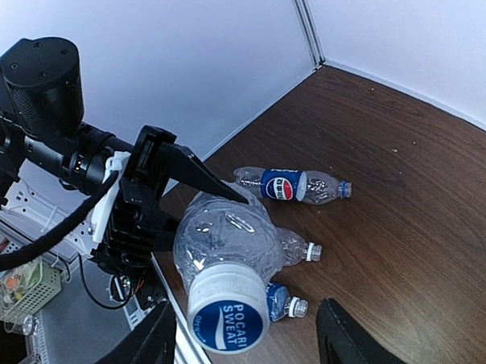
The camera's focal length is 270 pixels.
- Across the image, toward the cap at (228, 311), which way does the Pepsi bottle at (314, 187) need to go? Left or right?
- left
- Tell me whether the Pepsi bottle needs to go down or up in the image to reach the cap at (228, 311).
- down
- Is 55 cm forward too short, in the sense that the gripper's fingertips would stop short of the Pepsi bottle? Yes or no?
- no
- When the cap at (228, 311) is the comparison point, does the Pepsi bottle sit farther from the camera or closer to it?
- farther
